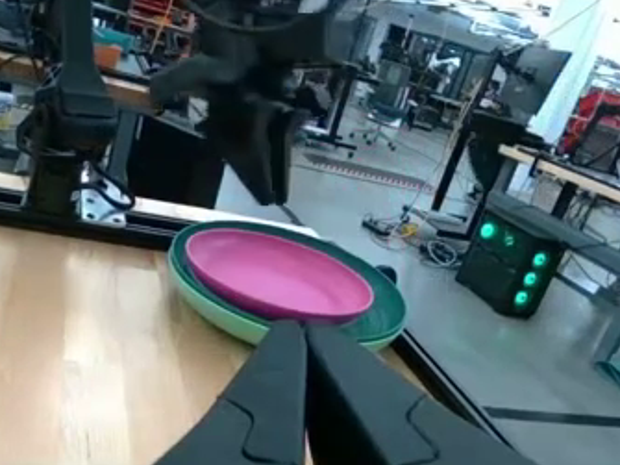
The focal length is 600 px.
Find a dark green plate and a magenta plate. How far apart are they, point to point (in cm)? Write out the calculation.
Dark green plate: at (376, 325), depth: about 59.2 cm
Magenta plate: at (265, 273), depth: about 66.3 cm
Offset in the image plane: about 11.7 cm
Depth offset = 66.3 - 59.2 = 7.1 cm
Total distance = sqrt(offset in the image plane^2 + depth offset^2) = sqrt(11.7^2 + 7.1^2) = 13.7 cm
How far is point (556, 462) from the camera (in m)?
2.19
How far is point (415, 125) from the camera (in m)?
5.48
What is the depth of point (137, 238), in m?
0.71
